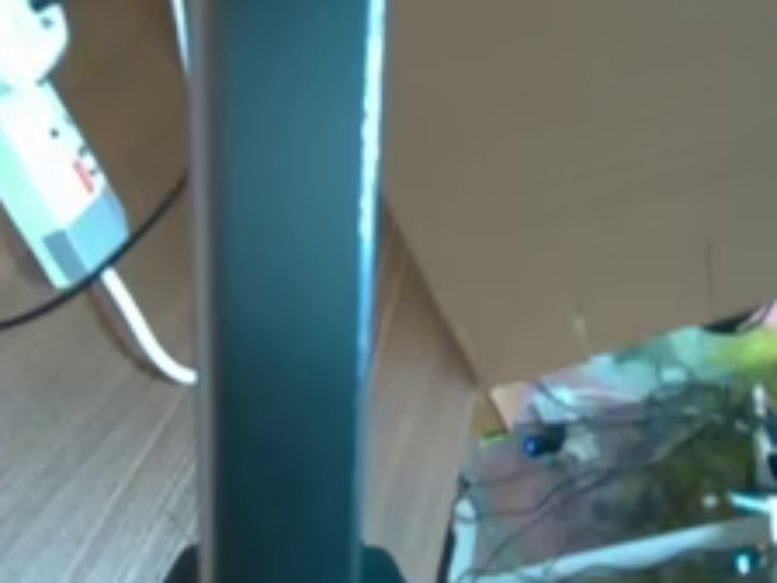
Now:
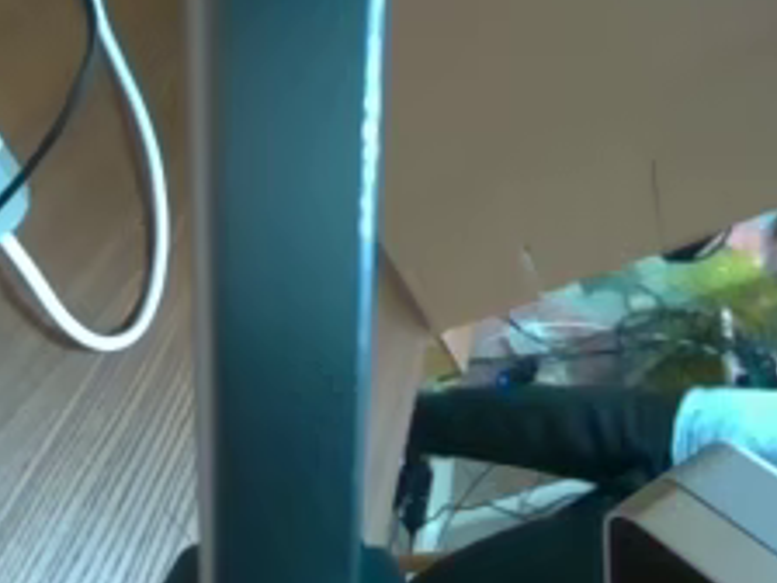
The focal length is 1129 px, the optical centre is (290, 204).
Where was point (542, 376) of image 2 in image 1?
[570, 444]
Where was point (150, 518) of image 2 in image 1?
hidden
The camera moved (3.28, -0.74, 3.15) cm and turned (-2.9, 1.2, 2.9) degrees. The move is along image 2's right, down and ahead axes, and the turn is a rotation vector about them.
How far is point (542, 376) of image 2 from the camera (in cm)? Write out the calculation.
Match in image 1: (570, 444)
Lens distortion: small
With the camera's turn undone = (570, 444) rotated by (2.9, -1.2, -2.9) degrees = (553, 370)
Shift in x = 553 - 542 = 11 px
Pixels from centre = 553 - 290 = 263 px
Depth = (focal length × move right - pixels from centre × move ahead) / shift = (1129 × 3.28 - 263 × 3.15) / 11 = (3703.12 - 828.45) / 11 = 2874.67 / 11 = 261.3 cm
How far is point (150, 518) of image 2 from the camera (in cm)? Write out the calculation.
Match in image 1: hidden, so can't triangulate
Depth ≈ 59.6 cm
